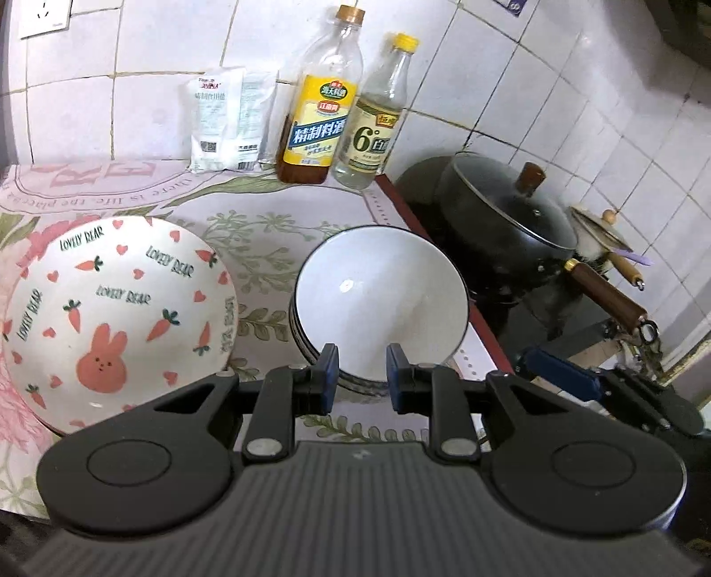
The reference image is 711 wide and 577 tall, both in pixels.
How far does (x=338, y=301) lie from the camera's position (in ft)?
0.811

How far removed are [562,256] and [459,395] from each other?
1.388 ft

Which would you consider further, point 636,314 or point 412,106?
point 412,106

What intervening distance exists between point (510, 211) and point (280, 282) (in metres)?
0.310

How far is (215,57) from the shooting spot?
33.7 centimetres

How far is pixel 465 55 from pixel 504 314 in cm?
45.1

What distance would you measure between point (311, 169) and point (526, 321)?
45.4 cm

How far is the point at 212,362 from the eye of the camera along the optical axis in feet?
0.677

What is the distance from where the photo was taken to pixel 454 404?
78mm

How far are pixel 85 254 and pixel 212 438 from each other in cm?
27.6

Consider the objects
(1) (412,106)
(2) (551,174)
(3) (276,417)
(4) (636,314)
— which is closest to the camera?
(3) (276,417)

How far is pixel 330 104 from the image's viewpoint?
393mm

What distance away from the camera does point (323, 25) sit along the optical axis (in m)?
0.354

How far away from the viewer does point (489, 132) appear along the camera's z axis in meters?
0.594

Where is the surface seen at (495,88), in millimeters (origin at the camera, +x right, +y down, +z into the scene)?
(255, -348, 514)

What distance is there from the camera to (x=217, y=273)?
0.832 ft

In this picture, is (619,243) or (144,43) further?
(619,243)

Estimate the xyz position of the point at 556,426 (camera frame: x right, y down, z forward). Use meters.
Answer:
(0.045, 0.035, 0.060)

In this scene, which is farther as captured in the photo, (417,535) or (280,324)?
(280,324)

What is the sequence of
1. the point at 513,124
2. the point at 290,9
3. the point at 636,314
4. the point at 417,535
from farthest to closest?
the point at 513,124 > the point at 290,9 > the point at 636,314 > the point at 417,535

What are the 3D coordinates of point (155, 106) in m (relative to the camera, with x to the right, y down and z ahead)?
(-0.282, -0.233, 0.351)

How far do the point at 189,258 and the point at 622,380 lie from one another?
1.120ft

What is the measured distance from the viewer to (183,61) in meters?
0.322
